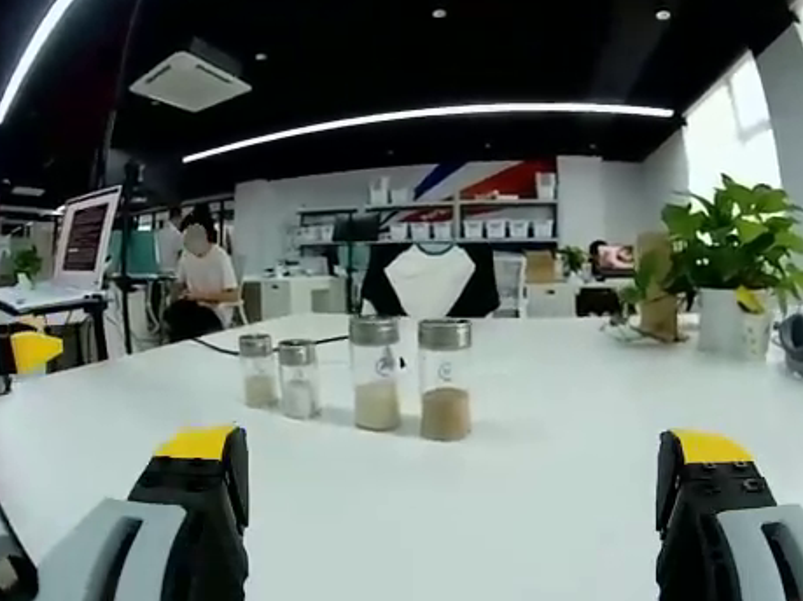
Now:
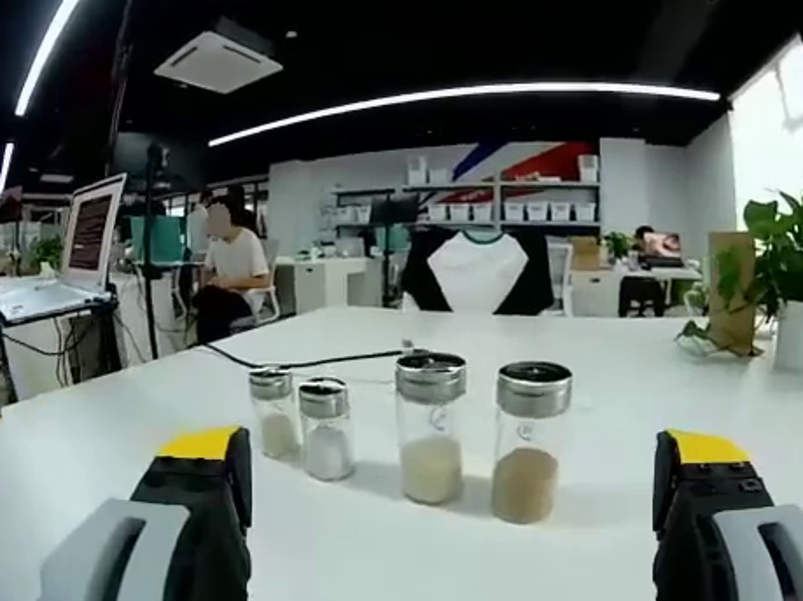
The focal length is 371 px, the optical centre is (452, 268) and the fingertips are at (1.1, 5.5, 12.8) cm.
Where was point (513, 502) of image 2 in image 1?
[438, 423]
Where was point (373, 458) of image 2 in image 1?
[335, 404]
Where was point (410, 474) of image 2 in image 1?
[361, 407]
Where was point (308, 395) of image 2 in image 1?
[284, 346]
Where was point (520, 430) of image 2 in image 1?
[441, 371]
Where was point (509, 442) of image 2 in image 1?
[433, 380]
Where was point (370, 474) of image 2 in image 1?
[332, 415]
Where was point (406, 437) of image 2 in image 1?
[358, 382]
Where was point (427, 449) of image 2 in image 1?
[374, 383]
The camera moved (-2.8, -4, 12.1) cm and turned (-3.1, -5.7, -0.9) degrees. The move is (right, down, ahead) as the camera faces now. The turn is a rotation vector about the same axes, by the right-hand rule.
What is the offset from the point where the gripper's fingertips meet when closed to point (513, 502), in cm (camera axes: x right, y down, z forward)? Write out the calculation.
In image 1: (438, 423)
Lens distortion: too large to triangulate
Estimated depth ≈ 23.7 cm
Right of the camera ≈ 4.6 cm
Down from the camera ≈ 17.7 cm
From the fingertips = (right, down, depth) − fingertips = (4.6, 17.7, 23.7) − (1.1, 5.5, 12.8) = (3.5, 12.2, 10.9) cm
Between the fingers? no
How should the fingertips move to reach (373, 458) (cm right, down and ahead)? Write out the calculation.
In image 1: (335, 404)
Lens distortion: too large to triangulate
Estimated depth ≈ 32.9 cm
Right of the camera ≈ -7.9 cm
Down from the camera ≈ 19.0 cm
From the fingertips = (right, down, depth) − fingertips = (-7.9, 19.0, 32.9) − (1.1, 5.5, 12.8) = (-9.0, 13.5, 20.1) cm
Between the fingers? no
